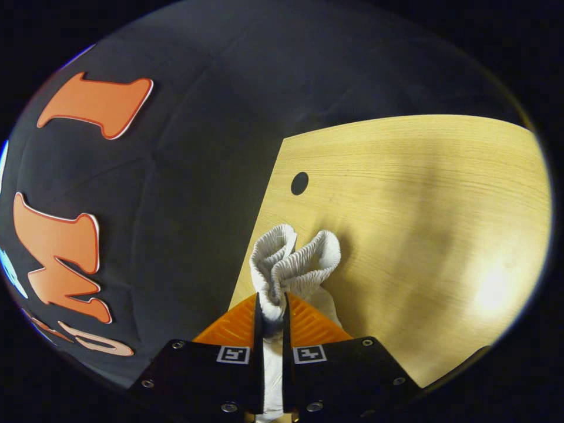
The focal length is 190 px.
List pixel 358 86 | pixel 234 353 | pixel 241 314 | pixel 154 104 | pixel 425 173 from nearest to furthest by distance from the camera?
pixel 234 353 < pixel 241 314 < pixel 425 173 < pixel 154 104 < pixel 358 86

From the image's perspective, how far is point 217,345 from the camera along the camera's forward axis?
0.062 meters

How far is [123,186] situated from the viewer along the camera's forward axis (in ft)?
0.854

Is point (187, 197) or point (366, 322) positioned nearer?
point (366, 322)

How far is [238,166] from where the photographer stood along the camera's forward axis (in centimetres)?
43.2

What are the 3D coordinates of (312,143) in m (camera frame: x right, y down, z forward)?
(0.072, -0.176, 0.396)

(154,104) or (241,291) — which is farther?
(241,291)

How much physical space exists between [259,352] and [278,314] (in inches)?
1.63

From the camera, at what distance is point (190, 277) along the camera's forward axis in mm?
401

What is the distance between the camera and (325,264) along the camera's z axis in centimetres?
19.9

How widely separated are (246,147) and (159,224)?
28.9cm

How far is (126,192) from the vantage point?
26.7cm

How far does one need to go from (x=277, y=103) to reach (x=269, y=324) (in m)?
0.530

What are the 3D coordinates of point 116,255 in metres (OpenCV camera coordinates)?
(-0.344, 0.104, 0.267)

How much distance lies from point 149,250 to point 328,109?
2.055ft

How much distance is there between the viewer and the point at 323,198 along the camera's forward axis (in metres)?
0.323

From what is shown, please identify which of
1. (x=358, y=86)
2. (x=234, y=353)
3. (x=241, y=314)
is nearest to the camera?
(x=234, y=353)

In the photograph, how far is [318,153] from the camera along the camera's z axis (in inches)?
14.56

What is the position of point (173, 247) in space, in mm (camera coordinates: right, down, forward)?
(-240, 89, 360)

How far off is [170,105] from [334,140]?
34.8 cm

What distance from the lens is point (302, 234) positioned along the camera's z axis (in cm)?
34.1

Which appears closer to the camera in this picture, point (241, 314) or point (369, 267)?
point (241, 314)

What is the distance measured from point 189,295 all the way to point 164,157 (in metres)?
0.392
